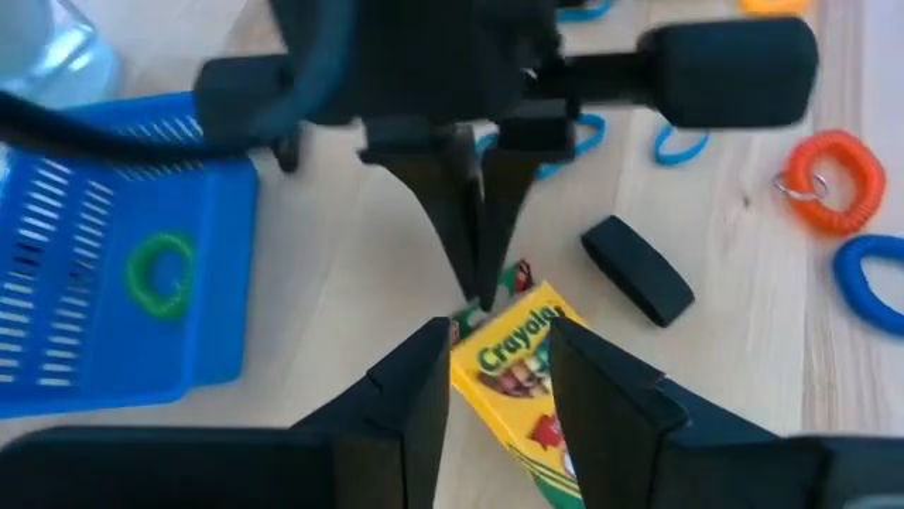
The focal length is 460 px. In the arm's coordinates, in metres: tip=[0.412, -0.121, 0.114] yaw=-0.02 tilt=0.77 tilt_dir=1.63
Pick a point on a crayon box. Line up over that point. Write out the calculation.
Crayon box: at (516, 389)
Where the gripper would land: (499, 381)
Error right in the picture ≈ 0.006 m
Error up in the picture ≈ -0.002 m
Picture right, in the arm's axes = (cos(yaw), sin(yaw)) = (cos(-0.02), sin(-0.02)) = (1.000, -0.020)
Picture up, in the arm's axes = (-sin(yaw), cos(yaw)) = (0.020, 1.000)
Move = error right × picture right + error up × picture up = 0.006 × (1.000, -0.020) + (-0.002) × (0.020, 1.000) = (0.006, -0.002) m
Goal = tip + move = (0.412, -0.121) + (0.006, -0.002) = (0.418, -0.123) m
Distance to move = √(0.006² + (-0.002)²) = 0.006 m
Lined up before moving (within 0.02 m)? 0.006 < 0.02, so yes
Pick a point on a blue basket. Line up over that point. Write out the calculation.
Blue basket: at (127, 269)
Where the gripper would land: (499, 381)
Error right in the picture ≈ -0.201 m
Error up in the picture ≈ 0.071 m
Picture right, in the arm's axes = (cos(yaw), sin(yaw)) = (cos(-0.02), sin(-0.02)) = (1.000, -0.020)
Picture up, in the arm's axes = (-sin(yaw), cos(yaw)) = (0.020, 1.000)
Move = error right × picture right + error up × picture up = -0.201 × (1.000, -0.020) + 0.071 × (0.020, 1.000) = (-0.200, 0.075) m
Goal = tip + move = (0.412, -0.121) + (-0.200, 0.075) = (0.212, -0.046) m
Distance to move = √((-0.200)² + 0.075²) = 0.214 m
Lined up before moving (within 0.02 m)? 0.214 ≥ 0.02, so no
